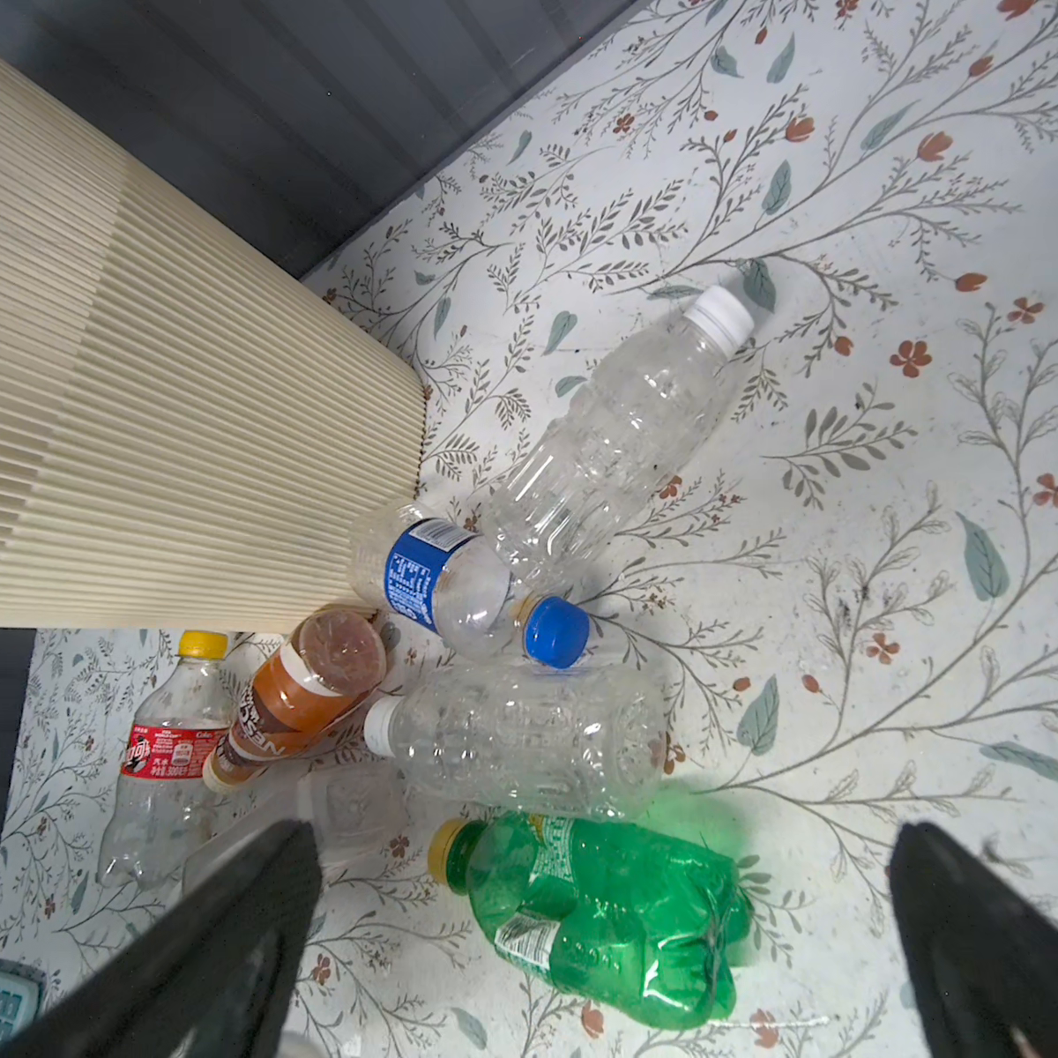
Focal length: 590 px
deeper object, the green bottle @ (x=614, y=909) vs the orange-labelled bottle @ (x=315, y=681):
the orange-labelled bottle
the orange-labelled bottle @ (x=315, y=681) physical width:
0.052 m
